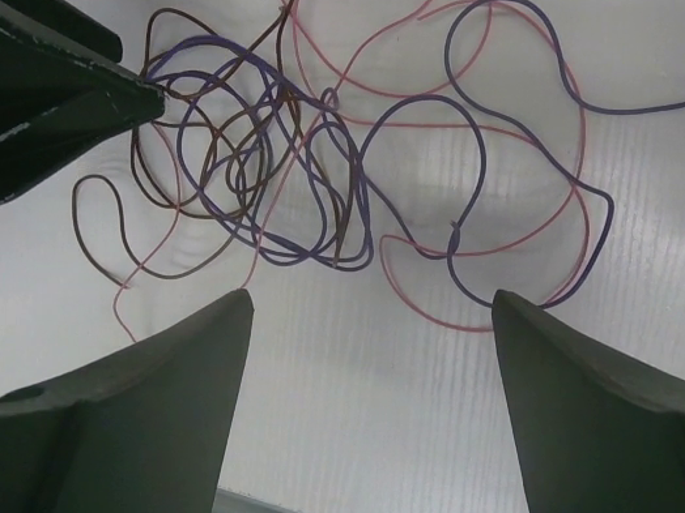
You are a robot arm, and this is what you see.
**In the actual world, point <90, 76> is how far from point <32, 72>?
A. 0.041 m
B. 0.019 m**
B

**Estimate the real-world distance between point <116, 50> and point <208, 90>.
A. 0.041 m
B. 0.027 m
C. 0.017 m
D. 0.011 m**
A

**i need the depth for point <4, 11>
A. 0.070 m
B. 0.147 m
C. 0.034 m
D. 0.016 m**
B

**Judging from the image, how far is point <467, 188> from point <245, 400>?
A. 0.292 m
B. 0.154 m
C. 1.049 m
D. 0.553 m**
B

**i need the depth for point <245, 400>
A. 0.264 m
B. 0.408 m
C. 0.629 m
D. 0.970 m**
A

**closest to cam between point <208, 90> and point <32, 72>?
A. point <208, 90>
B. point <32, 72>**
B

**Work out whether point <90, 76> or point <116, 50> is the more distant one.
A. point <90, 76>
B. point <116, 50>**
B

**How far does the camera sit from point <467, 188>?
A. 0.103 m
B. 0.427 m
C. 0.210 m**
C

